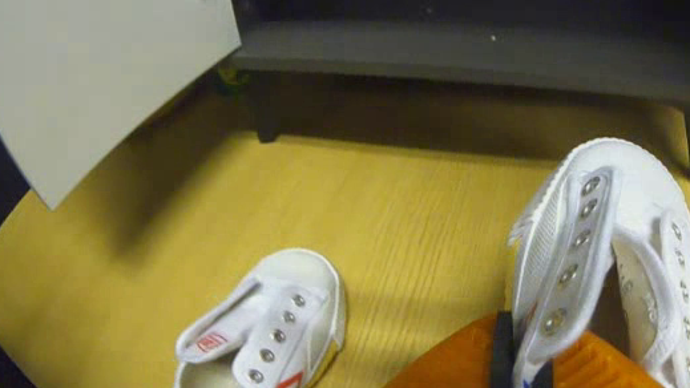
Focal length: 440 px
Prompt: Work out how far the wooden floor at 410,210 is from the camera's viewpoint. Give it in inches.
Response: I'd say 14.7 inches.

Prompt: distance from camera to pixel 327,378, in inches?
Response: About 10.9 inches.

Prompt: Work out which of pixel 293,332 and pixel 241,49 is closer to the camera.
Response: It looks like pixel 293,332 is nearer.

